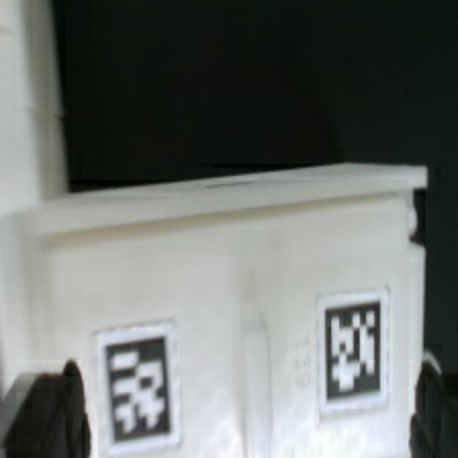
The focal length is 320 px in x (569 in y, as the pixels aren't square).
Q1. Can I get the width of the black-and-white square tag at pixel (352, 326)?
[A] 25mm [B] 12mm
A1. [A]

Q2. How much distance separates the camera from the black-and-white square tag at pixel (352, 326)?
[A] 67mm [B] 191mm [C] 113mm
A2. [C]

